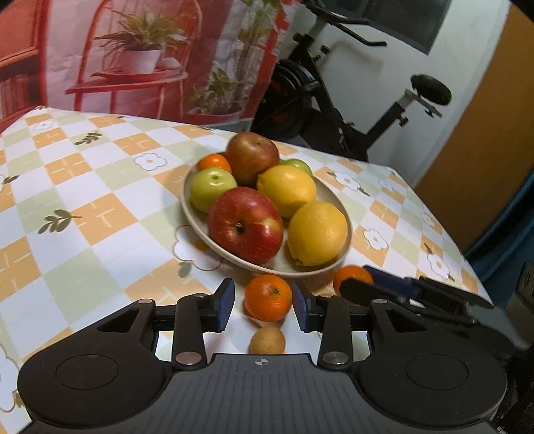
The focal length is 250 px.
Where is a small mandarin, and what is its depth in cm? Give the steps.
Location: (214, 162)
Edge pixels: (199, 161), (229, 164)
Size in the image = sqrt((229 - 199)^2 + (164 - 161)^2) = 30 px
Real size: about 3.4 cm
Depth = focal length * real size / size in the image = 250 * 3.4 / 30 = 28.3 cm
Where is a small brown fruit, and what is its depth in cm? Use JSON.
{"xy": [267, 341], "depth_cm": 16.0}
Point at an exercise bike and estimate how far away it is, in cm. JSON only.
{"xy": [321, 95], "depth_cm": 112.6}
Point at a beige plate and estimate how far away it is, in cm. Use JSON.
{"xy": [185, 204], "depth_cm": 22.5}
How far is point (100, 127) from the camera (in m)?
0.323
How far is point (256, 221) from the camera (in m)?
0.194
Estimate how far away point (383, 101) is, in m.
1.159
